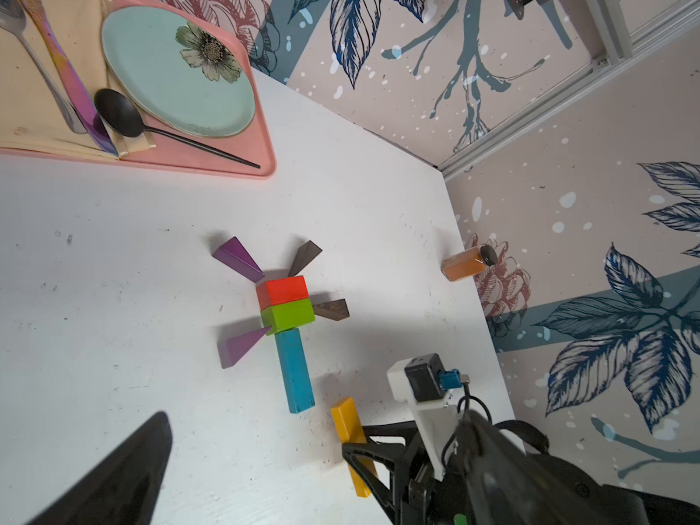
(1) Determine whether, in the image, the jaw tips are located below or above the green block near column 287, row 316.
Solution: below
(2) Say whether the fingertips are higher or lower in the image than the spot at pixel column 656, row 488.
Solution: higher
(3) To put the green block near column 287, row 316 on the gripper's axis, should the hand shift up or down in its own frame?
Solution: down
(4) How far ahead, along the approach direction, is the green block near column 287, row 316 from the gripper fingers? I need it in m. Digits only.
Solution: 0.233
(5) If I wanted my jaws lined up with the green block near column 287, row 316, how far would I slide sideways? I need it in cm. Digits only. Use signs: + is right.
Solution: -3.2
